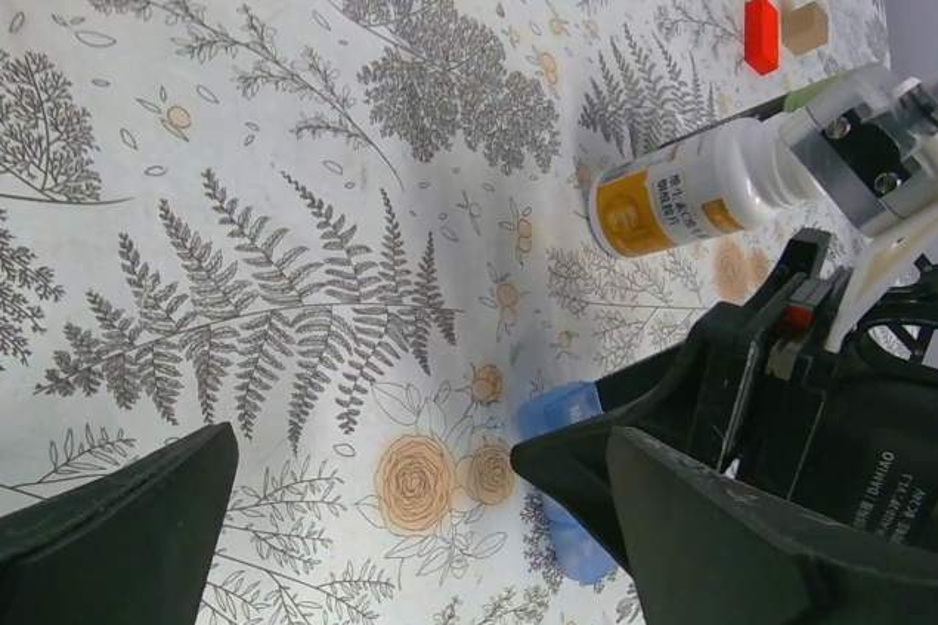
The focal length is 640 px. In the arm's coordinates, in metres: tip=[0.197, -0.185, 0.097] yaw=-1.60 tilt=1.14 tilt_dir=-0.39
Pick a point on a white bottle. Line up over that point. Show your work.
White bottle: pixel (714, 185)
Spot straight below the gripper: (264, 444)
Offset right in the image ≈ 0.175 m
Offset up in the image ≈ 0.116 m
Image right, in the arm's axes = (cos(yaw), sin(yaw)) = (cos(-1.60), sin(-1.60)) = (-0.029, -1.000)
Image up, in the arm's axes = (-sin(yaw), cos(yaw)) = (1.000, -0.029)
Move = offset right × image right + offset up × image up = 0.175 × (-0.029, -1.000) + 0.116 × (1.000, -0.029) = (0.111, -0.178) m
New position = tip + move = (0.197, -0.185) + (0.111, -0.178) = (0.308, -0.363) m
Length of the move = √(0.111² + (-0.178)²) = 0.210 m
Already lined up (within 0.02 m)? 0.210 ≥ 0.02, so no
